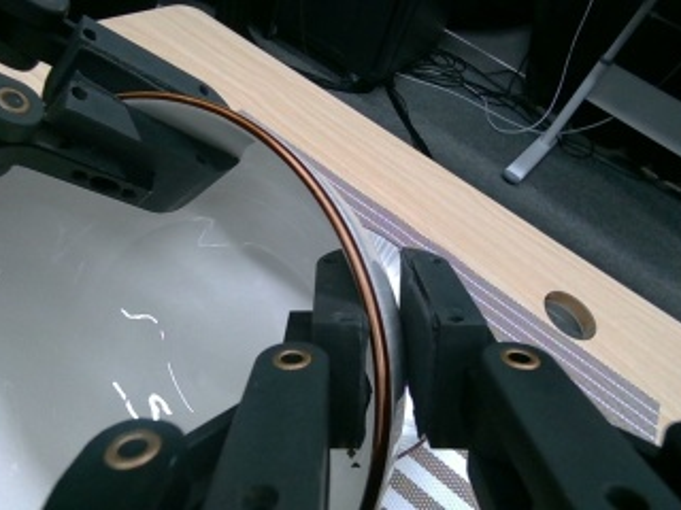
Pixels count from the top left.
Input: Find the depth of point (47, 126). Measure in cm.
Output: around 8.8 cm
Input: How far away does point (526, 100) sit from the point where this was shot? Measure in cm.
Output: around 203.5 cm
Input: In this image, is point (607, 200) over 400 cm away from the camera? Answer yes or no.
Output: no
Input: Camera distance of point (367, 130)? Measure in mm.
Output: around 493 mm
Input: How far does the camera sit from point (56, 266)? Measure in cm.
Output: around 13.6 cm
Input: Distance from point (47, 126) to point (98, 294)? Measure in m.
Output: around 0.066 m
